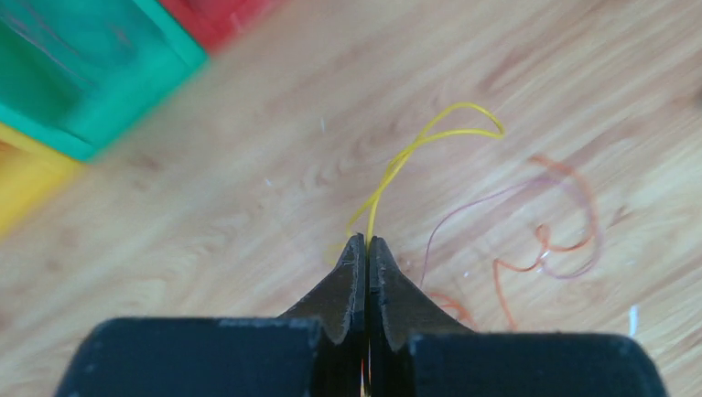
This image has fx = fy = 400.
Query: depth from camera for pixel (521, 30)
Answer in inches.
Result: That's 12.4 in.
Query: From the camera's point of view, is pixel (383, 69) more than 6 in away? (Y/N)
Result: Y
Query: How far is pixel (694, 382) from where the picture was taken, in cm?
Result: 34.8 cm or so.
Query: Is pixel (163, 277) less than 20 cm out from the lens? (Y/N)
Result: N
